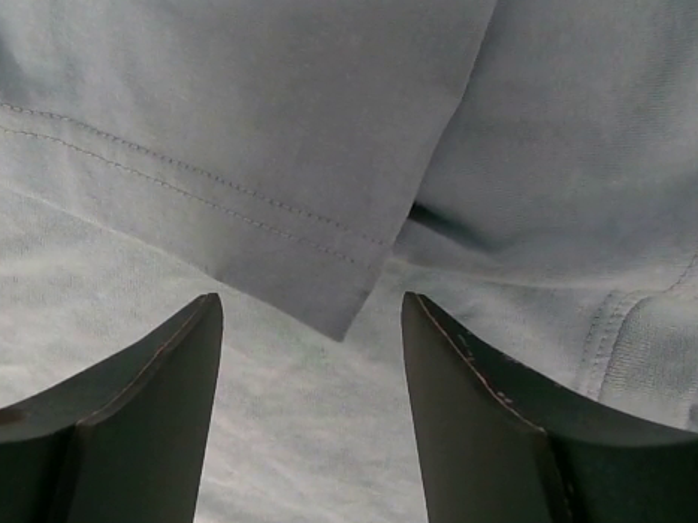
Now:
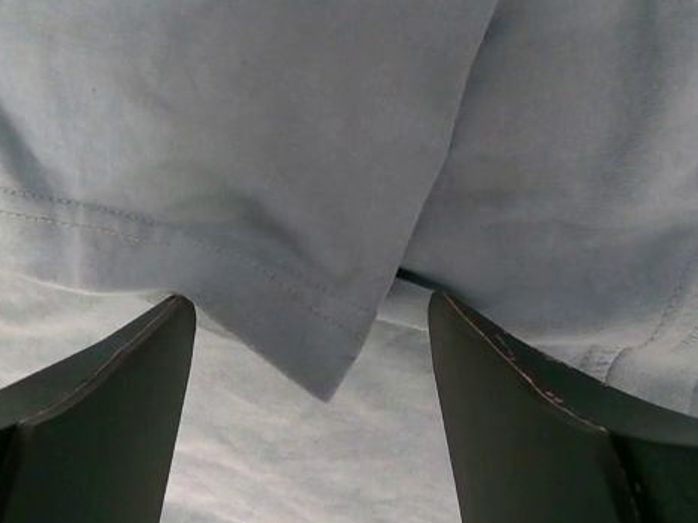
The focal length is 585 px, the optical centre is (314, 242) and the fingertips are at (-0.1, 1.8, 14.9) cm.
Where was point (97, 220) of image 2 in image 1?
[84, 141]
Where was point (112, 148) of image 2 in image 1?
[106, 58]
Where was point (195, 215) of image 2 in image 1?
[194, 139]
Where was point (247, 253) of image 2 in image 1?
[248, 182]
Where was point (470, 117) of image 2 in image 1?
[497, 40]
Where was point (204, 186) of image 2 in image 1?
[207, 105]
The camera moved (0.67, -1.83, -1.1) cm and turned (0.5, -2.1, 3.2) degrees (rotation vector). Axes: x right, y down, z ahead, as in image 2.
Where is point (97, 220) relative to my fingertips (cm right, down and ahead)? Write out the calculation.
Match in image 1: (84, 141)
Lens distortion: small
With the camera's turn undone = (84, 141) rotated by (-0.5, 2.1, -3.2) degrees = (104, 160)
Shift in y = 160 - 220 = -60 px
Pixels from centre = 160 - 242 = -82 px
Depth = (focal length * move down - pixels from centre * move ahead) / shift = (585 * (-1.83) - (-82) * (-1.1)) / (-60) = (-1070.55 - 90.2) / (-60) = -1160.75 / (-60) = 19.3 cm
Right of the camera = (x - centre x) * depth / focal length = (97 - 314) * 19.3 / 585 = -7.2 cm
Down from the camera = (y - centre y) * depth / focal length = (220 - 242) * 19.3 / 585 = -0.7 cm
From the fingertips = (right, down, depth) - fingertips = (-7.2, -0.7, 19.3) - (-0.1, 1.8, 14.9) = (-7.1, -2.5, 4.4) cm
Would closing now pinch that exact spot? no
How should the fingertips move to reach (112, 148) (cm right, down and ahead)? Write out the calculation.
Match in image 1: (106, 58)
Lens distortion: small
With the camera's turn undone = (106, 58) rotated by (-0.5, 2.1, -3.2) degrees = (121, 77)
Shift in y = 77 - 148 = -71 px
Pixels from centre = 77 - 242 = -165 px
Depth = (focal length * move down - pixels from centre * move ahead) / shift = (585 * (-1.83) - (-165) * (-1.1)) / (-71) = (-1070.55 - 181.5) / (-71) = -1252.05 / (-71) = 17.6 cm
Right of the camera = (x - centre x) * depth / focal length = (112 - 314) * 17.6 / 585 = -6.1 cm
Down from the camera = (y - centre y) * depth / focal length = (148 - 242) * 17.6 / 585 = -2.8 cm
From the fingertips = (right, down, depth) - fingertips = (-6.1, -2.8, 17.6) - (-0.1, 1.8, 14.9) = (-6.0, -4.6, 2.7) cm
Would closing now pinch that exact spot? no
